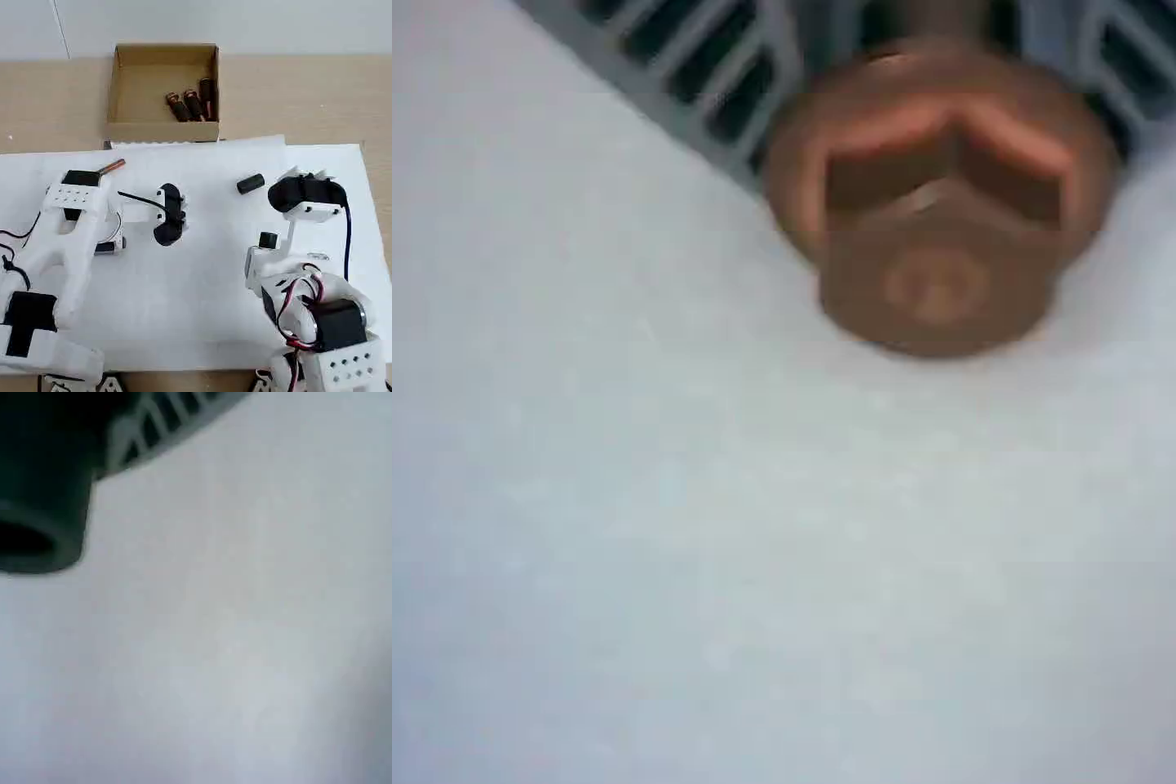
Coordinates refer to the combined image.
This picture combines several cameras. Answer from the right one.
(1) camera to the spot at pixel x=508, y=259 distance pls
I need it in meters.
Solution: 0.12 meters
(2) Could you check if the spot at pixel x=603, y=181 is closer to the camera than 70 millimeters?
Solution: no
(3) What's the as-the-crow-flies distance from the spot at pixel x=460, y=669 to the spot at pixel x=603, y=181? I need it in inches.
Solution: 4 inches
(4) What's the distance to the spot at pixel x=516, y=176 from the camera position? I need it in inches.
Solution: 4 inches
